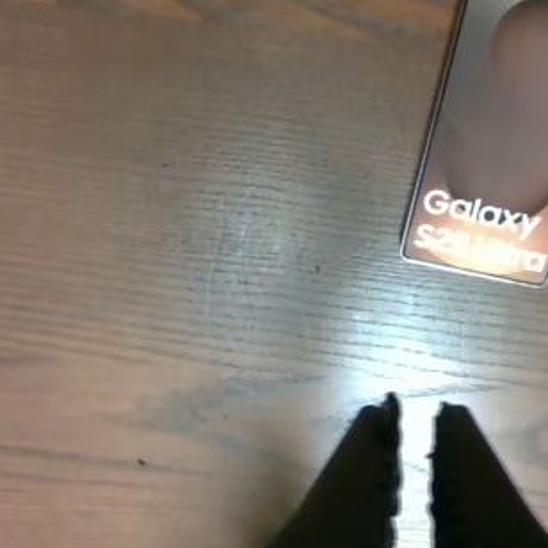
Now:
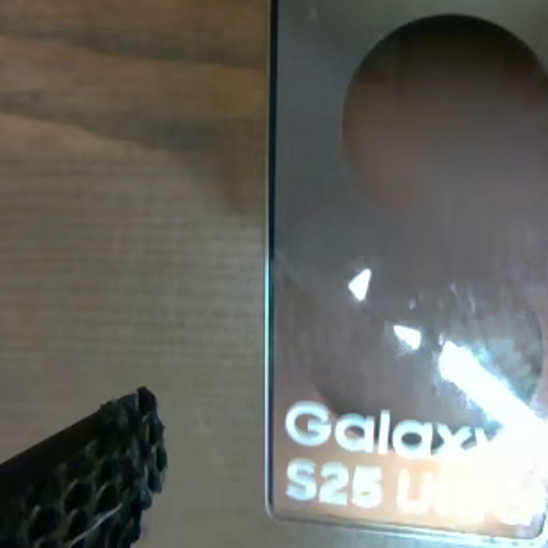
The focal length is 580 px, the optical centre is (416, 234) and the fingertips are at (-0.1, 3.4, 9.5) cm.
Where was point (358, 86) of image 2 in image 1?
[503, 23]
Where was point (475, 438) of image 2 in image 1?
[522, 218]
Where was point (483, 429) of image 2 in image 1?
[527, 214]
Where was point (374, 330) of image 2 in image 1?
[484, 151]
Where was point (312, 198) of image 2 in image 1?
[469, 79]
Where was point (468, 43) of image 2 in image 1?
out of view
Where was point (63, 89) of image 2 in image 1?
[347, 4]
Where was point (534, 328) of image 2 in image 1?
out of view
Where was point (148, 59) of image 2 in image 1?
out of view
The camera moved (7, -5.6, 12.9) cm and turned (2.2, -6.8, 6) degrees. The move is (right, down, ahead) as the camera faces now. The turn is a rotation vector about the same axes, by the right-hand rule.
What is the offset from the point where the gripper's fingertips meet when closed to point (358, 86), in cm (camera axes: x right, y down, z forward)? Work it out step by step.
In image 1: (503, 23)
Lens distortion: small
Corrected for the turn = (503, 23) rotated by (-2.2, 6.8, -6) degrees = (551, 32)
Parallax in x = 551 - 358 = 193 px
Pixels from centre = 551 - 416 = 135 px
Depth = (focal length × move right - pixels from centre × move ahead) / parallax = (580 × 7 - 135 × 12.9) / 193 = (4060 - 1741.5) / 193 = 2318.5 / 193 = 12.0 cm
Right of the camera = (x - centre x) × depth / focal length = (358 - 416) × 12.0 / 580 = -1.2 cm
Down from the camera = (y - centre y) × depth / focal length = (86 - 234) × 12.0 / 580 = -3.1 cm
From the fingertips = (right, down, depth) - fingertips = (-1.2, -3.1, 12.0) - (-0.1, 3.4, 9.5) = (-1.1, -6.5, 2.5) cm
Is that point where the fingertips would close? no
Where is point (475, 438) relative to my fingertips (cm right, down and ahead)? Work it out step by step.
In image 1: (522, 218)
Lens distortion: small
Corrected for the turn = (522, 218) rotated by (-2.2, 6.8, -6) degrees = (594, 225)
Parallax in y = 225 - 438 = -213 px
Pixels from centre = 225 - 234 = -9 px
Depth = (focal length × move down - pixels from centre × move ahead) / parallax = (580 × (-5.6) - (-9) × 12.9) / (-213) = (-3248 - (-116.1)) / (-213) = -3131.9 / (-213) = 14.7 cm
Right of the camera = (x - centre x) × depth / focal length = (475 - 416) × 14.7 / 580 = 1.5 cm
Down from the camera = (y - centre y) × depth / focal length = (438 - 234) × 14.7 / 580 = 5.2 cm
From the fingertips = (right, down, depth) - fingertips = (1.5, 5.2, 14.7) - (-0.1, 3.4, 9.5) = (1.6, 1.8, 5.2) cm
Is that point where the fingertips would close? no
